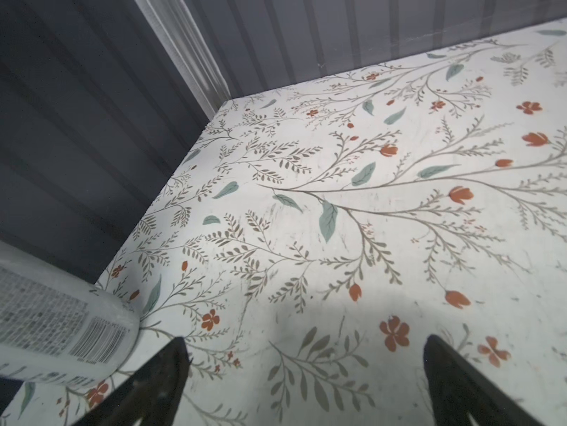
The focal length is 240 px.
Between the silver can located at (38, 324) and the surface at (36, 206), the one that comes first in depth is the silver can located at (38, 324).
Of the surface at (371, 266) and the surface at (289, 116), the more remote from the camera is the surface at (289, 116).
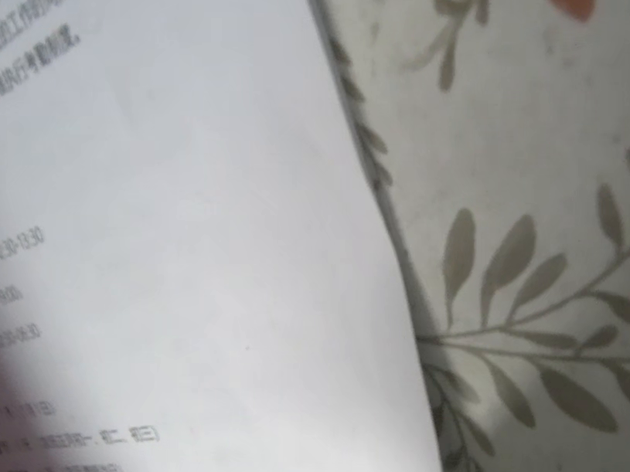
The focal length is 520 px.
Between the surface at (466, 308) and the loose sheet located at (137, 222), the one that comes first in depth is the surface at (466, 308).
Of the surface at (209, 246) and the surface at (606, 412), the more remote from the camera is the surface at (209, 246).
